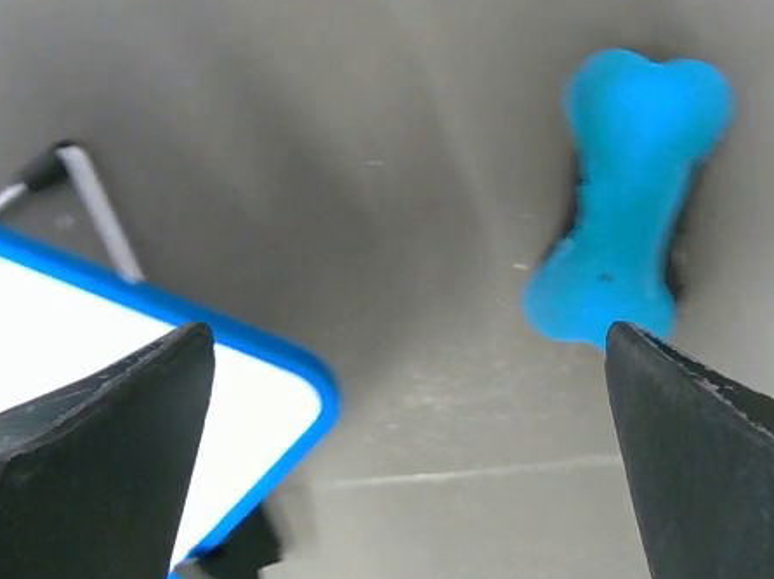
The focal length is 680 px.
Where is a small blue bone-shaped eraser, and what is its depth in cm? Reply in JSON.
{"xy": [627, 196], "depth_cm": 15.9}
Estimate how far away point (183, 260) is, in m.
0.245
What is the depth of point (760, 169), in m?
0.166
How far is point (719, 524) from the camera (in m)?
0.089
